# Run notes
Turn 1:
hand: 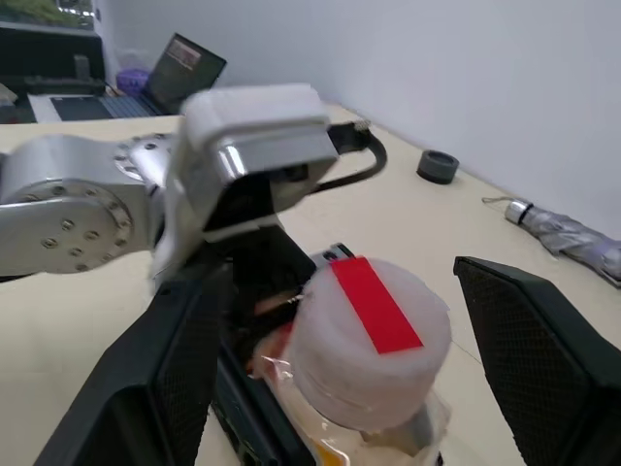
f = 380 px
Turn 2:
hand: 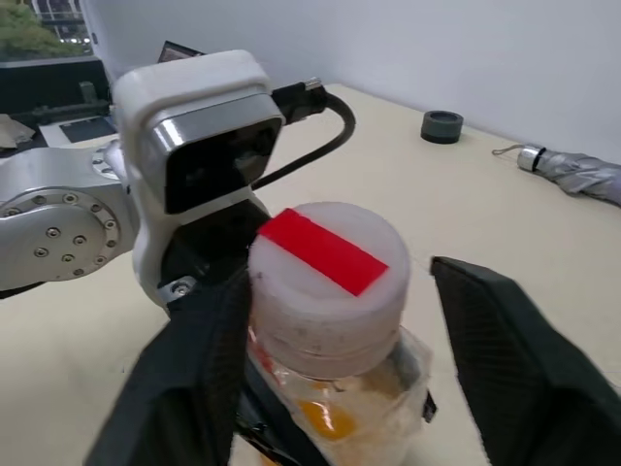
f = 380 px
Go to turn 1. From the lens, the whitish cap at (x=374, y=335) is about 10 cm away.
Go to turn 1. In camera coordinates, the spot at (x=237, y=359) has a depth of 16 cm.
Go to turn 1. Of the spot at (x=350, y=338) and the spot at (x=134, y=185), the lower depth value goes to the spot at (x=350, y=338).
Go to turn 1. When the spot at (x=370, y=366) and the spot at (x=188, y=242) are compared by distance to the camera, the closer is the spot at (x=370, y=366).
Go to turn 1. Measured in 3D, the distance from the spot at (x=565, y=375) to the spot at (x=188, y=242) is 13 cm.
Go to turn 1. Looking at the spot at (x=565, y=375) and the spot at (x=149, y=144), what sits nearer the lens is the spot at (x=565, y=375).
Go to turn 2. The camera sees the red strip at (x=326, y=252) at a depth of 10 cm.
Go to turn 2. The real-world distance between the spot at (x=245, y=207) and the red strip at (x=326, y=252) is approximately 8 cm.
